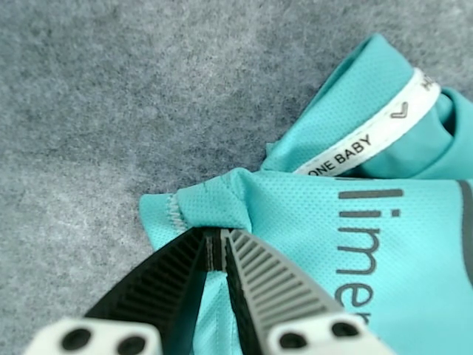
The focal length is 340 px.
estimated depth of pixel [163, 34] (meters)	0.120
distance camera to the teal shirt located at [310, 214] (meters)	0.115
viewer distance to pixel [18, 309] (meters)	0.155
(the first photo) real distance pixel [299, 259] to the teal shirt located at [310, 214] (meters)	0.017
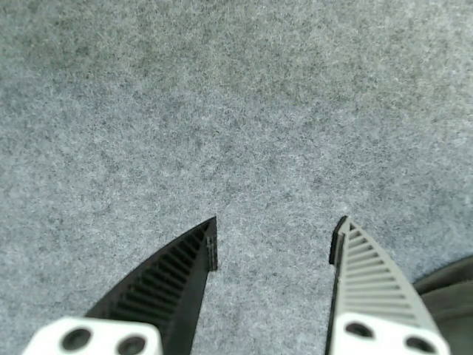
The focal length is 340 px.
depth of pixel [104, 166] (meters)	0.165
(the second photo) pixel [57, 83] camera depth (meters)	0.157
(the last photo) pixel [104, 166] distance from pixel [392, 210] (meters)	0.144
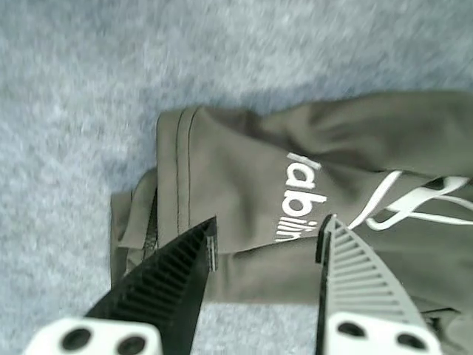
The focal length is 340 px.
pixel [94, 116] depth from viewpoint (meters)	0.186
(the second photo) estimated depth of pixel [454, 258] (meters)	0.171
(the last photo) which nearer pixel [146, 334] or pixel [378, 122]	pixel [146, 334]
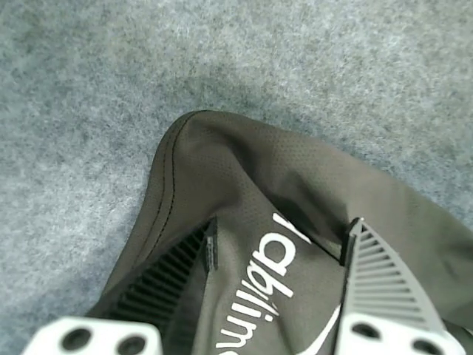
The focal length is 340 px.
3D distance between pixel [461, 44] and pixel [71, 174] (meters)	0.204
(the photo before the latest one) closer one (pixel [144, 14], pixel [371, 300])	pixel [371, 300]
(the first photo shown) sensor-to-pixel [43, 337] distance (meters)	0.067
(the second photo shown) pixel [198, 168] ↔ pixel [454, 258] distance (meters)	0.137
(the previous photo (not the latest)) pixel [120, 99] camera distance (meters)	0.183
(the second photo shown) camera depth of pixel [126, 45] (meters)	0.152
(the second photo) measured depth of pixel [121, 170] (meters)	0.166
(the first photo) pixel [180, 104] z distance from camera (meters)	0.128
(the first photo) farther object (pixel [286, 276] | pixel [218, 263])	pixel [218, 263]
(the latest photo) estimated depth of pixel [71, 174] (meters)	0.156
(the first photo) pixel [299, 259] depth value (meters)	0.119
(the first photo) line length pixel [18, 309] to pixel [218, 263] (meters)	0.105
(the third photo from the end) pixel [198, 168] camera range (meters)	0.166
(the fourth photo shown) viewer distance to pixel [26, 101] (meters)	0.151
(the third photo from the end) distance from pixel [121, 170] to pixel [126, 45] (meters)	0.058
